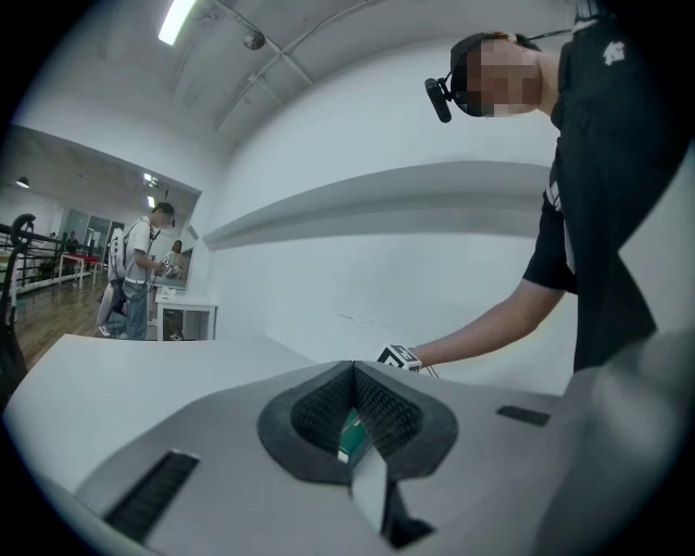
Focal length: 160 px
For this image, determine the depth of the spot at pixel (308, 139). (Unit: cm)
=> 74.0 centimeters
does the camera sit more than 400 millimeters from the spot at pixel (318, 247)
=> Yes
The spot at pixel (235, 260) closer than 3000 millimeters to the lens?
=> Yes
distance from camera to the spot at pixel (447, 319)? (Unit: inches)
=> 18.3 inches
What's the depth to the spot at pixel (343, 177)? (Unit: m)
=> 0.545 meters
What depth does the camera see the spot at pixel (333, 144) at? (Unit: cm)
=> 61.8 centimeters
